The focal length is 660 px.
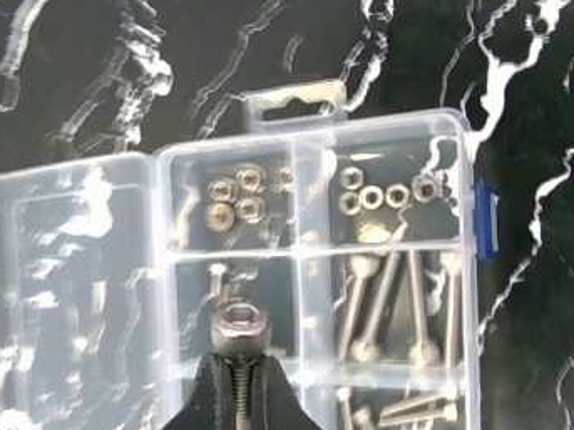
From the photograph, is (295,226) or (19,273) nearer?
(295,226)

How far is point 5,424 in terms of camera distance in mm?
373

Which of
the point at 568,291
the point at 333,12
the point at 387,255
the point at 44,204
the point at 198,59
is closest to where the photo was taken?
the point at 568,291

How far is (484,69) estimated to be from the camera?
0.27 meters

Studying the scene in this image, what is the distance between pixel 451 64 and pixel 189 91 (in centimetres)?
12.5

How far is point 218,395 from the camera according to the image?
114mm

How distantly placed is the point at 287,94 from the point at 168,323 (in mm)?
128

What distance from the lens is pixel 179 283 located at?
0.33 metres

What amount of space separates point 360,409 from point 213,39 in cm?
18.7

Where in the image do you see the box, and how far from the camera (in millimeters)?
(322,256), 288 millimeters

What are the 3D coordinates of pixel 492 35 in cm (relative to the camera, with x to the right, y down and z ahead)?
(8.1, -7.0, 27.3)

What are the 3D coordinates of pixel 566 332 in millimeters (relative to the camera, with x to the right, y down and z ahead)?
(109, 46, 257)

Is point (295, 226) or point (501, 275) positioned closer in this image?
point (501, 275)

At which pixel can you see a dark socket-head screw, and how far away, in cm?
[240,323], 14.0 cm

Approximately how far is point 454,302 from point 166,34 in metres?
0.19

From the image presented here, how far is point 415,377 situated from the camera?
0.908ft

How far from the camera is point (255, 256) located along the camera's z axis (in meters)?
0.31

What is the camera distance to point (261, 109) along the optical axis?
0.31 m

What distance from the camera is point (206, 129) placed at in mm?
324
